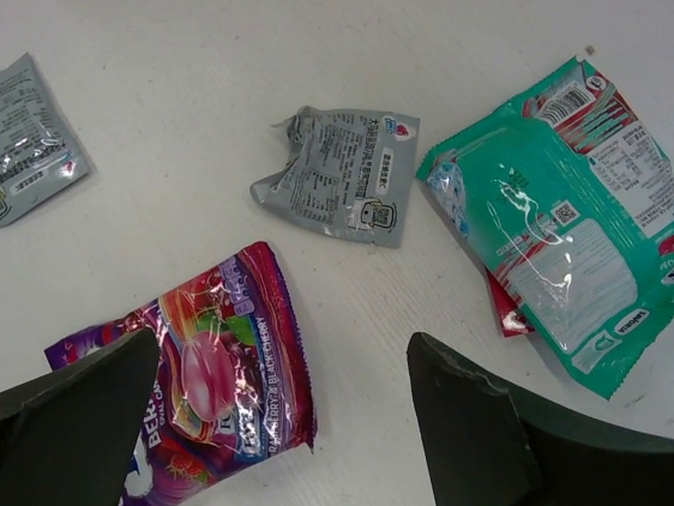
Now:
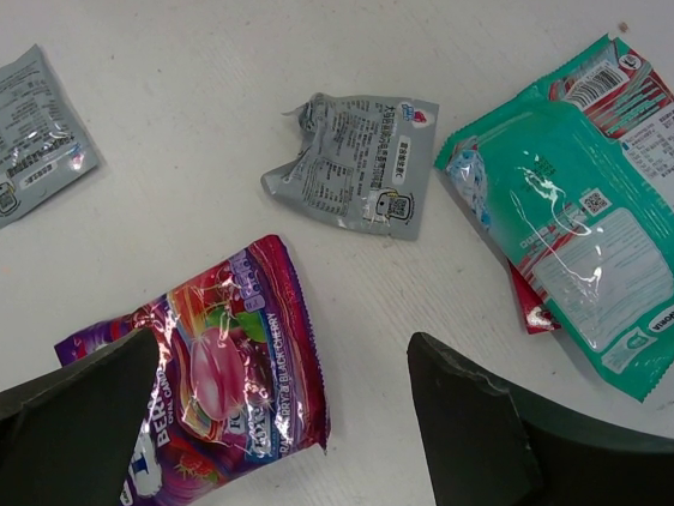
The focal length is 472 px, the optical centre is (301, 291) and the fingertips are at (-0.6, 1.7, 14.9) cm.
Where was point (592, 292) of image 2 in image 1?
[562, 297]
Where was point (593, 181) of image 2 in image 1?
[562, 193]
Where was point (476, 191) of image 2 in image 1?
[455, 201]
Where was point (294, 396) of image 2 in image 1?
[282, 397]
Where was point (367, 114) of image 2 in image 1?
[352, 127]
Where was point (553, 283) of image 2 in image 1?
[527, 289]
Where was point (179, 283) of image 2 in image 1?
[170, 288]
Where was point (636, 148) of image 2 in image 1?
[602, 163]
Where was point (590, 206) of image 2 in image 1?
[561, 217]
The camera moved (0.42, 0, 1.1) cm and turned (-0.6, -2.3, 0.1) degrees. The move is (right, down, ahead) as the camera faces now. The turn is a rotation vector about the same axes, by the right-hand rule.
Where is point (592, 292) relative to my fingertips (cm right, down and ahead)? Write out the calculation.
Match in image 1: (562, 297)
Lens distortion: small
Without the rotation = (562, 297) rotated by (0.6, 2.3, -0.1) degrees = (587, 292)
Shift in x = 587 - 592 = -5 px, too small to triangulate
Depth ≈ 25.2 cm
Right of the camera ≈ 15.7 cm
Down from the camera ≈ 0.1 cm
From the fingertips = (right, down, depth) - fingertips = (15.7, 0.1, 25.2) - (-0.6, 1.7, 14.9) = (16.3, -1.6, 10.3) cm
If I closed now, would that point be between the fingertips? no
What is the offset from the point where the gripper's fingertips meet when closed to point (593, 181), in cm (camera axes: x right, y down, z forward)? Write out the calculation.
Match in image 1: (562, 193)
Lens distortion: small
Without the rotation = (562, 193) rotated by (0.6, 2.3, -0.1) degrees = (588, 185)
Shift in x = 588 - 593 = -5 px, too small to triangulate
Depth ≈ 25.5 cm
Right of the camera ≈ 16.0 cm
Down from the camera ≈ -6.0 cm
From the fingertips = (right, down, depth) - fingertips = (16.0, -6.0, 25.5) - (-0.6, 1.7, 14.9) = (16.6, -7.7, 10.6) cm
If I closed now, would that point be between the fingertips? no
